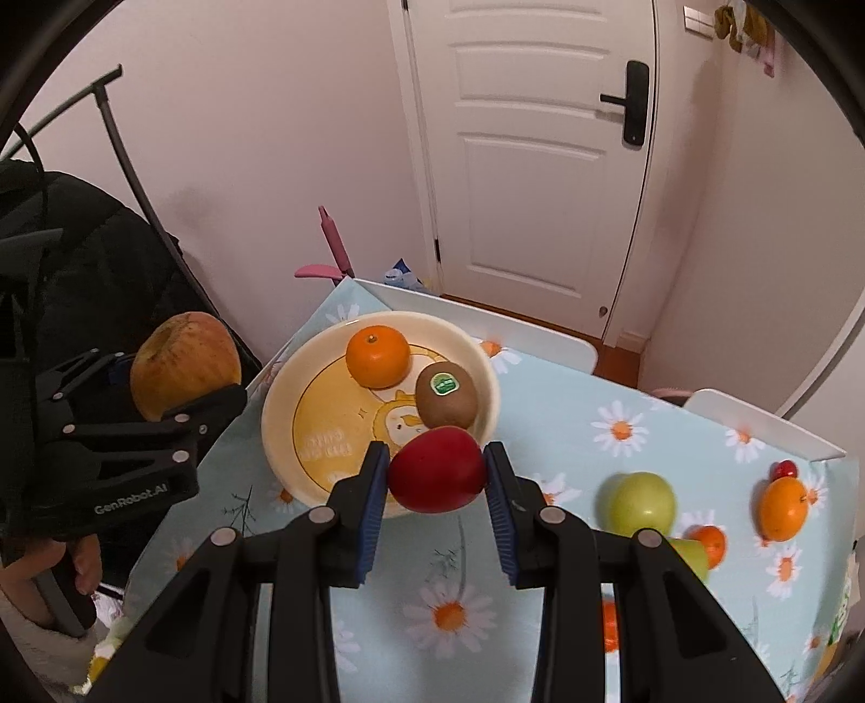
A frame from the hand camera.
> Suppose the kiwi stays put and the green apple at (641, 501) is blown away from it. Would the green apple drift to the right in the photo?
yes
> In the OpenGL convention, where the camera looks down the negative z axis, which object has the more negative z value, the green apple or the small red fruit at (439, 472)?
the green apple
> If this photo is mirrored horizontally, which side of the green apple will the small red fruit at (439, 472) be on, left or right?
right
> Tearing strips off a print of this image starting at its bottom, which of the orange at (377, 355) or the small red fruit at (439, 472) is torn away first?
the small red fruit
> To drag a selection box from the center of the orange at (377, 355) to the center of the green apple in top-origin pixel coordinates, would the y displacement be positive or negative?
positive
